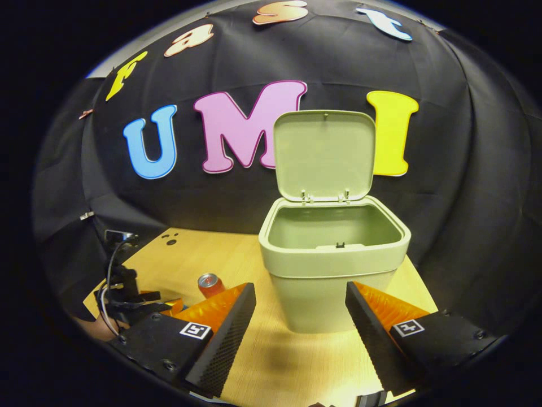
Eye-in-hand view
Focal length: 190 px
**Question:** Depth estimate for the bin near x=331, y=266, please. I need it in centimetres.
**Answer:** 17.3

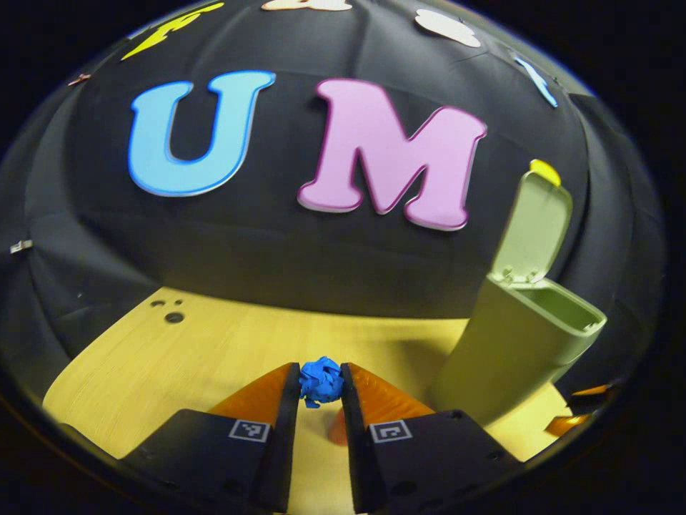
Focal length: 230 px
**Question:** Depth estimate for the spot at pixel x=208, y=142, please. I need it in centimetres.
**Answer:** 34.7

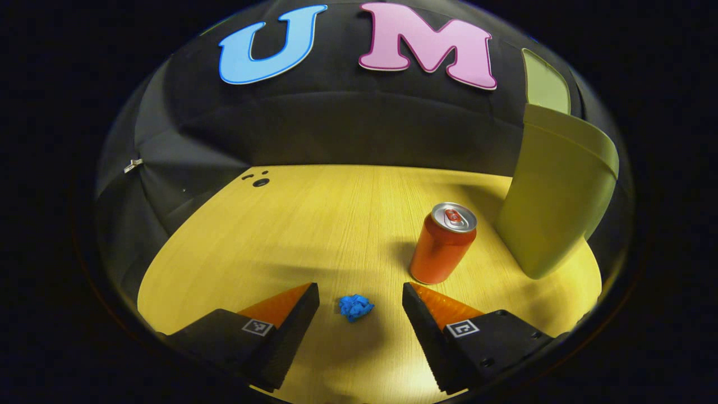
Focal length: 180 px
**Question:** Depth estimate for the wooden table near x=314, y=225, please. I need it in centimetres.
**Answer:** 31.7

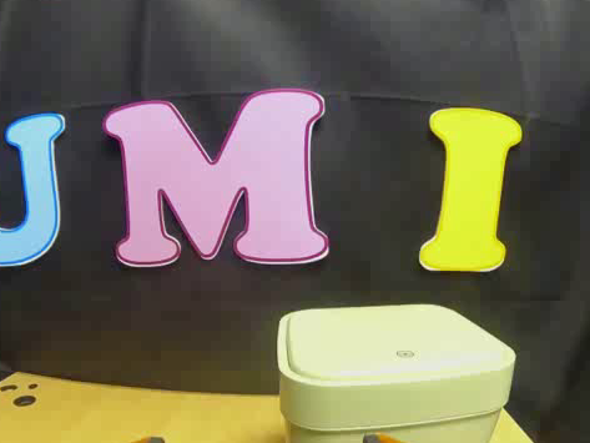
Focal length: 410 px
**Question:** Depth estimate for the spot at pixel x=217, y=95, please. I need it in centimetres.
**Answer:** 59.0

